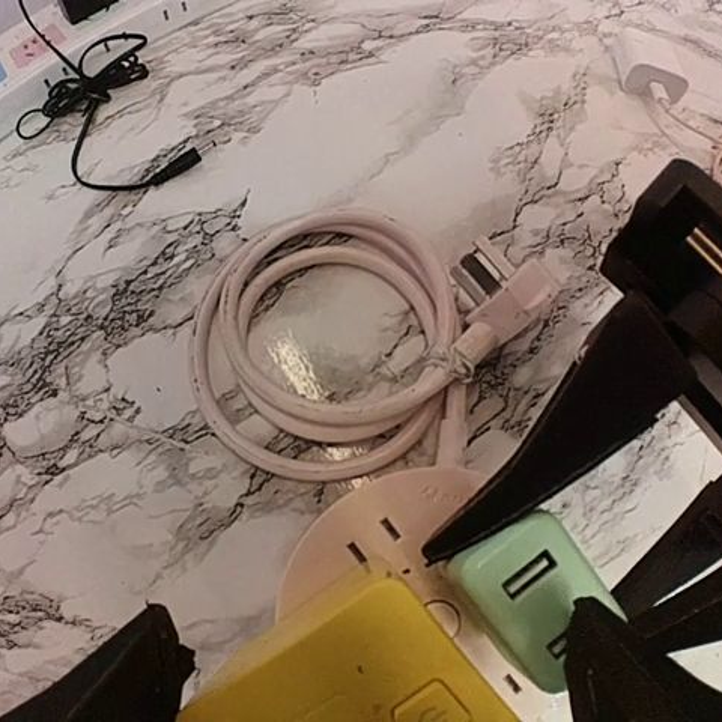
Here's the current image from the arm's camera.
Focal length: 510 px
Suppose a depth sensor's output is colored so far things are bright and near things are dark. Which of the white power strip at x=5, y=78 or the plug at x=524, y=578 shows up darker?
a: the white power strip
b: the plug

b

Which of the white power strip or the plug would a ball rolled straight from the camera at constant speed take longer to hit, if aimed at each in turn?
a: the white power strip
b: the plug

a

If a reach ended at the yellow cube socket instead of the white power strip, which way must the arm go to fix it, right or left?
a: left
b: right

a

If the plug were knocked directly away from the white power strip, would it slide toward the right or left edge of the picture?
a: right
b: left

a

Suppose the frame gets spun around a half turn. Would the yellow cube socket then be to the right or left of the plug?
a: right
b: left

a

Treated as a south-up map, would the plug lie to the south of the white power strip?
a: no
b: yes

a

